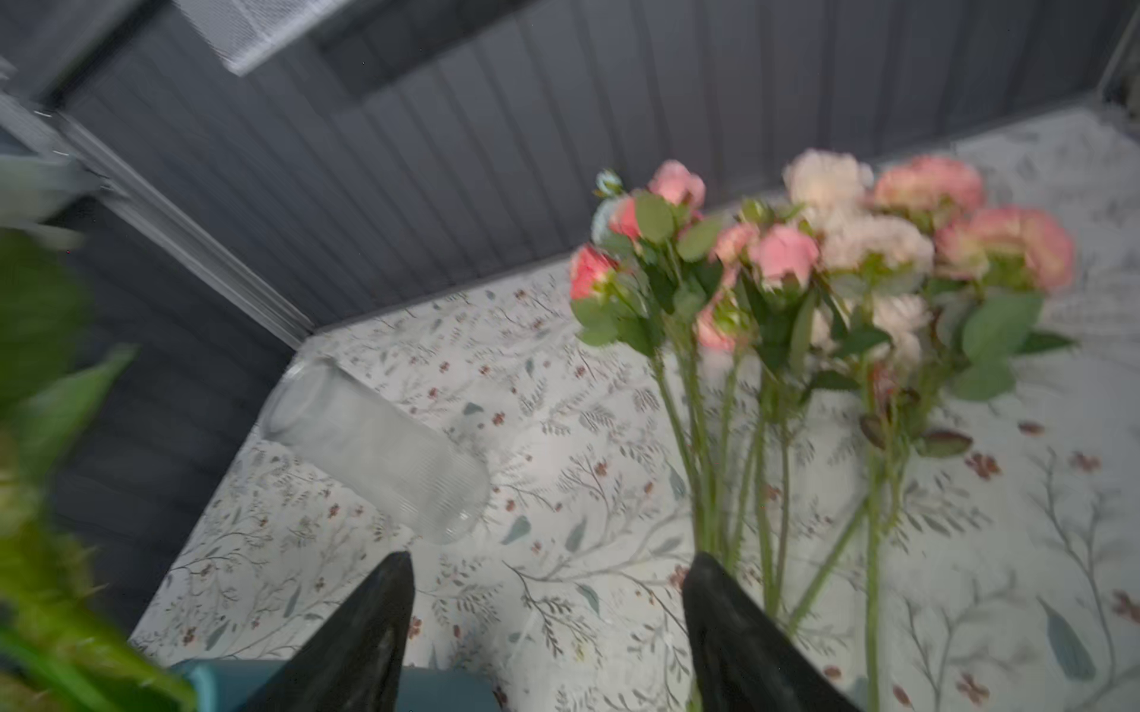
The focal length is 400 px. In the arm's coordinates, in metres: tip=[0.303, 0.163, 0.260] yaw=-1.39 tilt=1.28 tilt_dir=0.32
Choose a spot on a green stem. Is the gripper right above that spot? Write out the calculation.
Green stem: pixel (813, 589)
Going straight down, the gripper lands at: (704, 697)
Error right in the image ≈ 0.084 m
Error up in the image ≈ 0.047 m
Image right, in the arm's axes = (cos(yaw), sin(yaw)) = (cos(-1.39), sin(-1.39)) = (0.180, -0.984)
Image up, in the arm's axes = (-sin(yaw), cos(yaw)) = (0.984, 0.180)
Move = error right * image right + error up * image up = 0.084 * (0.180, -0.984) + 0.047 * (0.984, 0.180) = (0.061, -0.074) m
Goal = tip + move = (0.303, 0.163) + (0.061, -0.074) = (0.364, 0.089) m
Distance to move = sqrt(0.061^2 + (-0.074)^2) = 0.096 m
Lined up (within 0.02 m)? 0.096 >= 0.02, so no
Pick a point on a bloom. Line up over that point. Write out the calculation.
Bloom: pixel (591, 268)
Going straight down, the gripper lands at: (704, 697)
Error right in the image ≈ -0.020 m
Error up in the image ≈ 0.370 m
Image right, in the arm's axes = (cos(yaw), sin(yaw)) = (cos(-1.39), sin(-1.39)) = (0.180, -0.984)
Image up, in the arm's axes = (-sin(yaw), cos(yaw)) = (0.984, 0.180)
Move = error right * image right + error up * image up = -0.020 * (0.180, -0.984) + 0.370 * (0.984, 0.180) = (0.360, 0.086) m
Goal = tip + move = (0.303, 0.163) + (0.360, 0.086) = (0.663, 0.249) m
Distance to move = sqrt(0.360^2 + 0.086^2) = 0.370 m
Lined up to begin with (within 0.02 m)? 0.370 >= 0.02, so no
